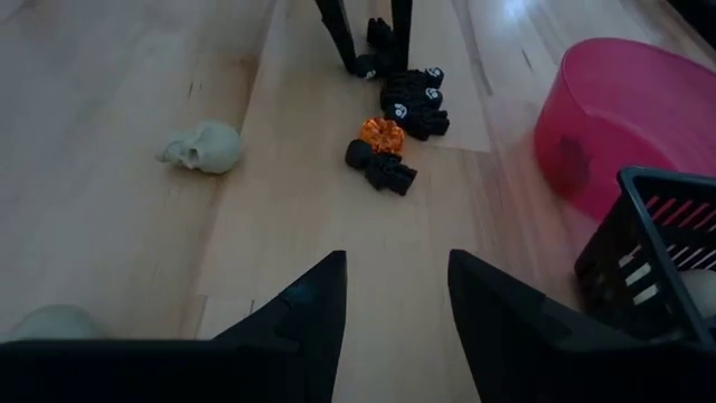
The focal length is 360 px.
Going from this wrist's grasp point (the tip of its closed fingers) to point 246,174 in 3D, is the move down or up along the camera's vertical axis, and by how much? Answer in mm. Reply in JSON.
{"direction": "up", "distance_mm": 32}

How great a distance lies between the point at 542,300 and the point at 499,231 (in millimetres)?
104

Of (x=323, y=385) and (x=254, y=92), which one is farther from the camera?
(x=254, y=92)

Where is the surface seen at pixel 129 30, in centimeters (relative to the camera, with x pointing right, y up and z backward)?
(-13.8, 10.2, -21.3)

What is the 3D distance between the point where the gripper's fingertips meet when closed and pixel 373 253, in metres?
0.04

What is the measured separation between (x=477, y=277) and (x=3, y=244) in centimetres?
16.3

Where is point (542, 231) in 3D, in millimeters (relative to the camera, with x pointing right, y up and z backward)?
(88, -14, -177)

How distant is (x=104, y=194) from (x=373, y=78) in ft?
0.51

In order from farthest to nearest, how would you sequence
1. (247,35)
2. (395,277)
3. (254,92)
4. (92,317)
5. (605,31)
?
(605,31), (247,35), (254,92), (395,277), (92,317)

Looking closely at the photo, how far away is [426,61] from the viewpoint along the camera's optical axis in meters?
0.25

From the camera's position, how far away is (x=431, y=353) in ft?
0.44

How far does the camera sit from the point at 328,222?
6.27 inches

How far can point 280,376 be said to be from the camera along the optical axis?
50 millimetres

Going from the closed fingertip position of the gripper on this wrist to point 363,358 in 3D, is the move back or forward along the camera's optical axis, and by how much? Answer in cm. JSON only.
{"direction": "forward", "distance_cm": 2.0}

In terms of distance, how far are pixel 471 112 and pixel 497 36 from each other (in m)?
0.10

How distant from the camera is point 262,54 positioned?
22.1 cm

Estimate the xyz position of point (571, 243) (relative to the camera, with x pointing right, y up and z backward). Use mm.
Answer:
(101, -19, -175)

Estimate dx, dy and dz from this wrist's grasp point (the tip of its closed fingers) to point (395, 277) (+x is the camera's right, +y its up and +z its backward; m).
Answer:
(0.003, -0.012, -0.040)

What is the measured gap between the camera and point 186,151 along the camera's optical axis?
0.15 m

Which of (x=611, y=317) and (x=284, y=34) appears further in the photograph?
(x=284, y=34)

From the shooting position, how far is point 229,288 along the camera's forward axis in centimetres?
13.5

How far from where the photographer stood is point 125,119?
0.17m

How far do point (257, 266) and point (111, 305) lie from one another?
1.99 inches

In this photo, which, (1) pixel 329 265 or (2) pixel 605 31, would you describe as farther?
(2) pixel 605 31

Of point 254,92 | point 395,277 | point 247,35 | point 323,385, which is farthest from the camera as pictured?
point 247,35

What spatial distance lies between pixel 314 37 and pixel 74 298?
19.7 cm

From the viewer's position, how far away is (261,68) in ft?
0.70
